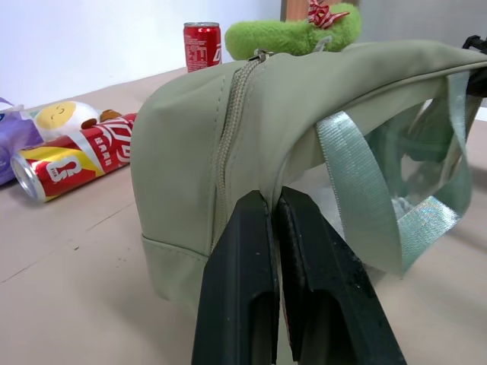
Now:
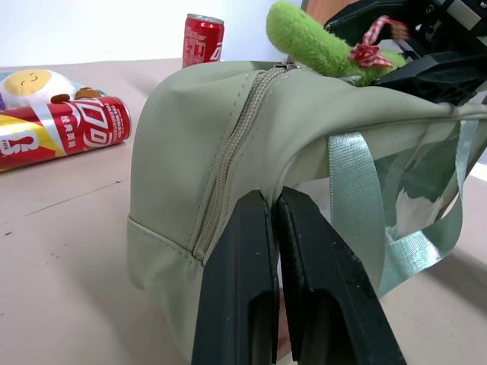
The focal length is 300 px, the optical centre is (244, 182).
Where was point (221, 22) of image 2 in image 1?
[217, 24]
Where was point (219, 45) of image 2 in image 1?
[218, 46]
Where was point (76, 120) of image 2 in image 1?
[108, 140]
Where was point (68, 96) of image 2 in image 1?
[95, 120]
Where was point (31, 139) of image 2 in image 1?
[74, 164]
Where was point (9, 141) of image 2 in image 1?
[56, 169]
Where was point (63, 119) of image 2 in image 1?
[97, 140]
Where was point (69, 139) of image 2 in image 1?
[105, 158]
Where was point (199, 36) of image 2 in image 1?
[199, 42]
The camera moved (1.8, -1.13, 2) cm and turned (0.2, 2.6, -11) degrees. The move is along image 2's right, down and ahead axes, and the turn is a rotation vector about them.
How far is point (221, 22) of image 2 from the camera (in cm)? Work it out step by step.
Match in image 1: (217, 24)
Lens distortion: small
Without the rotation = (217, 24) rotated by (-0.2, -2.6, 11) degrees = (234, 21)
Disparity in x = 234 − 221 = 13 px
Pixels from centre = 234 − 244 = -10 px
Depth = (focal length × move right − pixels from centre × move ahead) ÷ disparity = (300 × 1.8 − (-10) × 2) ÷ 13 = (540 − (-20)) ÷ 13 = 560 ÷ 13 = 43.1 cm
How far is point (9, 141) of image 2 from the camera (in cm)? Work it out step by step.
Match in image 1: (56, 169)
Lens distortion: too large to triangulate
Depth by eye ≈ 25.9 cm
